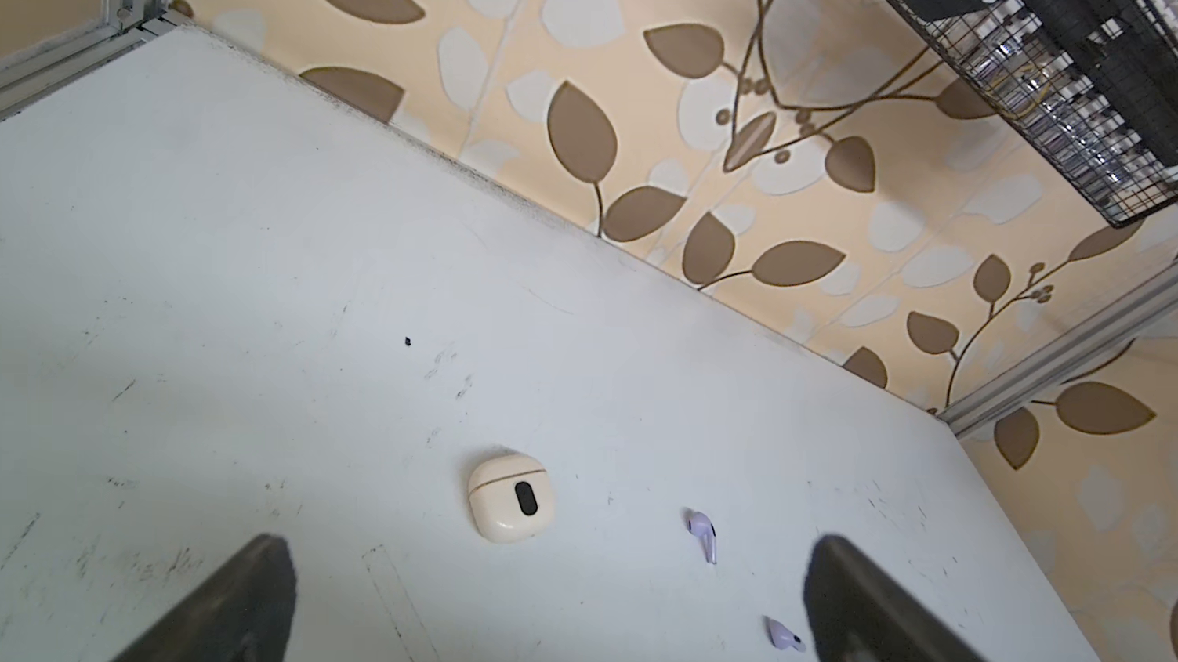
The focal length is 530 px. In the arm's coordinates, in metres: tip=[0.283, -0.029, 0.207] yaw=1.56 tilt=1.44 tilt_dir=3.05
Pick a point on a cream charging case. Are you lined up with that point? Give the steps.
Cream charging case: pixel (509, 481)
Spot straight below the gripper: below the picture
Offset right in the picture ≈ 0.074 m
Offset up in the picture ≈ 0.138 m
Picture right, in the arm's axes = (cos(yaw), sin(yaw)) = (cos(1.56), sin(1.56)) = (0.011, 1.000)
Picture up, in the arm's axes = (-sin(yaw), cos(yaw)) = (-1.000, 0.011)
Move = offset right × picture right + offset up × picture up = 0.074 × (0.011, 1.000) + 0.138 × (-1.000, 0.011) = (-0.137, 0.076) m
Goal = tip + move = (0.283, -0.029) + (-0.137, 0.076) = (0.146, 0.047) m
Length of the move = √((-0.137)² + 0.076²) = 0.157 m
Lined up (within 0.02 m)? 0.157 ≥ 0.02, so no
